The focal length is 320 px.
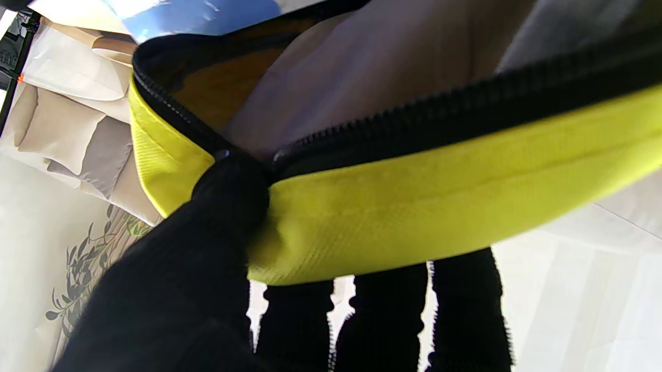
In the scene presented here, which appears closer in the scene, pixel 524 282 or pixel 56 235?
pixel 524 282

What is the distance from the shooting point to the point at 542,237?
1.598 ft

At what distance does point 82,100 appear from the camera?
814 mm

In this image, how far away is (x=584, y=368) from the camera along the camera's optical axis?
442 millimetres

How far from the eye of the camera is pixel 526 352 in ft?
1.490

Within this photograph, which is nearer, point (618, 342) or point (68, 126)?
point (618, 342)

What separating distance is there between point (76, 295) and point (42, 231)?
0.217 m

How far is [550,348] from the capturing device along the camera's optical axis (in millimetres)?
452

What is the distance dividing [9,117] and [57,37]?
0.272 m

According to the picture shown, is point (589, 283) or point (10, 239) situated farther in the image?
point (10, 239)

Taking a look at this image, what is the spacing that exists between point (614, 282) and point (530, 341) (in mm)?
138

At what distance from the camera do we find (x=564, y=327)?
457 millimetres

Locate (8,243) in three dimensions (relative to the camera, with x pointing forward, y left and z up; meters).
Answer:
(0.756, 0.856, -0.153)

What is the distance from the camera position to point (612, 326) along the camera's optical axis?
1.477 feet

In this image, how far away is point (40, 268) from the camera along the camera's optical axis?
723 mm

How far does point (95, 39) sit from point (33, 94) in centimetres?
26.3

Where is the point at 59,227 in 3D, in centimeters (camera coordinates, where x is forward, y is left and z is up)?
(74.4, 69.2, -10.5)

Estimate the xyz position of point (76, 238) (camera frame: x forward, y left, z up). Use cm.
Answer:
(72.4, 62.7, -12.9)

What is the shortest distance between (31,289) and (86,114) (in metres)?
0.469

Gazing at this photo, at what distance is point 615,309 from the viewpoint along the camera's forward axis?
455 millimetres

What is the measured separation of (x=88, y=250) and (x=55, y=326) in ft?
0.629
